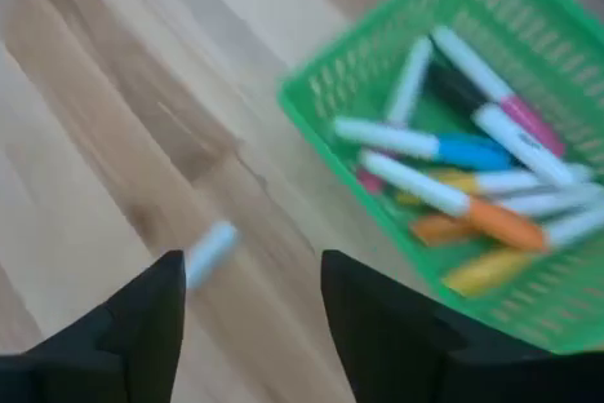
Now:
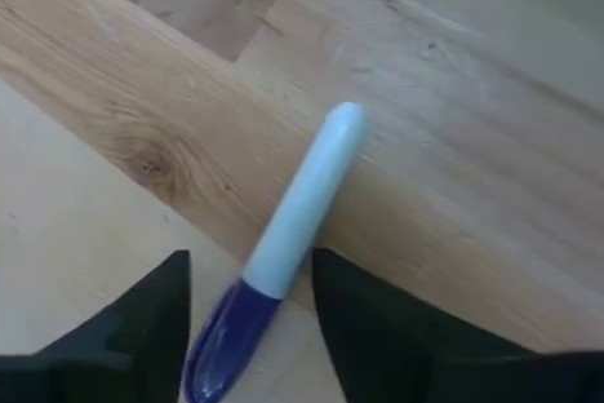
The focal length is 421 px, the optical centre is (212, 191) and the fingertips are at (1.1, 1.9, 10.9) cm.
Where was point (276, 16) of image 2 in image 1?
[213, 170]
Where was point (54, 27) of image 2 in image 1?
[116, 139]
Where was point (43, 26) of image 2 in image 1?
[111, 137]
